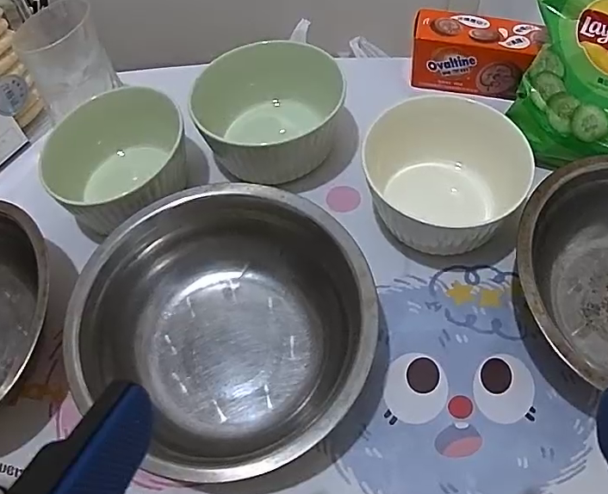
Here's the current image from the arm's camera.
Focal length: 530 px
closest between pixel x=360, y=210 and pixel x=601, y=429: Pixel x=601, y=429
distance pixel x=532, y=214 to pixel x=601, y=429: 226 millimetres
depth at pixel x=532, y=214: 301 millimetres
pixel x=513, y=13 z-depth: 1686 millimetres
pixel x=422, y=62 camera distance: 420 millimetres
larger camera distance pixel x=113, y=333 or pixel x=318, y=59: Pixel x=318, y=59
